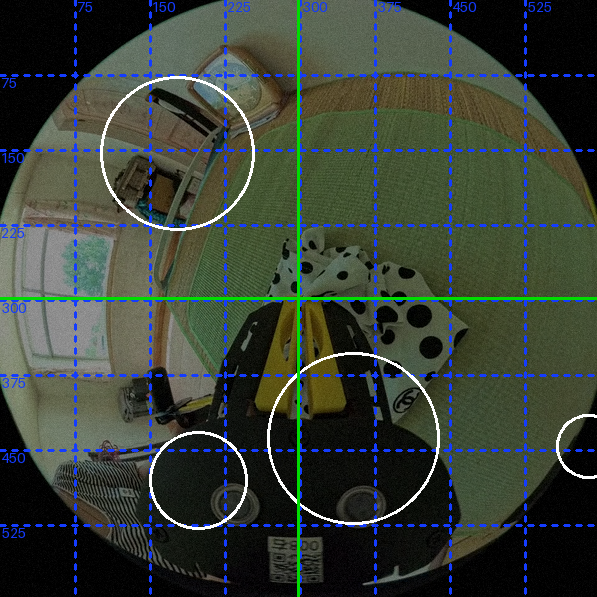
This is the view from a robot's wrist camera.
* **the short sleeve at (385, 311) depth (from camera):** 17.2 cm
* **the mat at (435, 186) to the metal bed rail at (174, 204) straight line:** 90.0 cm
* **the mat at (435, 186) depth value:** 16.3 cm
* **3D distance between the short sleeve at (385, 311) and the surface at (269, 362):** 14.2 cm
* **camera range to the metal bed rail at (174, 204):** 58.4 cm
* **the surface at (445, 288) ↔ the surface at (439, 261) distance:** 3.3 cm
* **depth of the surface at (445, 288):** 16.3 cm
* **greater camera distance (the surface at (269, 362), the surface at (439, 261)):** the surface at (439, 261)
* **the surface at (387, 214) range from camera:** 20.5 cm
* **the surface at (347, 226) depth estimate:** 23.9 cm
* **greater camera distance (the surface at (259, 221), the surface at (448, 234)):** the surface at (259, 221)
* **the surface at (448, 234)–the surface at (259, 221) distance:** 34.5 cm
